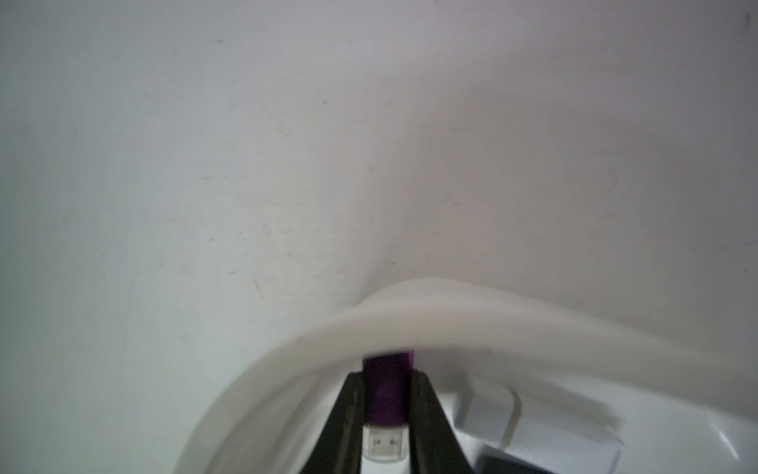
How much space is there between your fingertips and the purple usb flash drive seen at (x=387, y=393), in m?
0.011 meters
